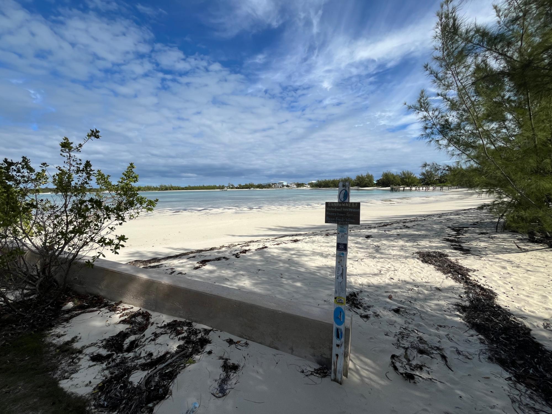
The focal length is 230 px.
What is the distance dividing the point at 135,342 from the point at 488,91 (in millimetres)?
7341

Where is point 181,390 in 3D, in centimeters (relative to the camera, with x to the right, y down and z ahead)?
(-84, 164, 207)

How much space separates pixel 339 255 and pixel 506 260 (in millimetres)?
6001

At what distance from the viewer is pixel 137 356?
247 cm

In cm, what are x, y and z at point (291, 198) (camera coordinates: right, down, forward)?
(273, -163, 4200)

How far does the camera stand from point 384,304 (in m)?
3.55

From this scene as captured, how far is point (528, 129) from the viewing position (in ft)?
16.0

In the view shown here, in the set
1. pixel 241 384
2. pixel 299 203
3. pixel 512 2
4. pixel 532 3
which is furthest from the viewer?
pixel 299 203

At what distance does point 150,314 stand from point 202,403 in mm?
1672

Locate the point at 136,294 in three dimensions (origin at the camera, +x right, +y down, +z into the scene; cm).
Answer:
(-202, 127, 335)

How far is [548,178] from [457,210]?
13.8m

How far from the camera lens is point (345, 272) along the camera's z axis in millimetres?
2059

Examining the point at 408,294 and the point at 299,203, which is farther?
the point at 299,203

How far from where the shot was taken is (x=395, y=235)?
836 cm

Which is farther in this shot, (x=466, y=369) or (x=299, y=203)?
(x=299, y=203)

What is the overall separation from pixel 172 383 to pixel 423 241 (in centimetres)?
770

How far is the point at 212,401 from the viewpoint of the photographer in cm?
196

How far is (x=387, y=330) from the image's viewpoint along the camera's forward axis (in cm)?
295

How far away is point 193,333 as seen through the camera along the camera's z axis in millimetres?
2768

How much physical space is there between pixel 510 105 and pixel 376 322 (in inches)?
220

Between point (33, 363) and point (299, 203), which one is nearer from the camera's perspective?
point (33, 363)

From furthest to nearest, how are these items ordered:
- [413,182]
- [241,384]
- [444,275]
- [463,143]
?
[413,182] > [463,143] > [444,275] > [241,384]

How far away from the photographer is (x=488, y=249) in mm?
6332
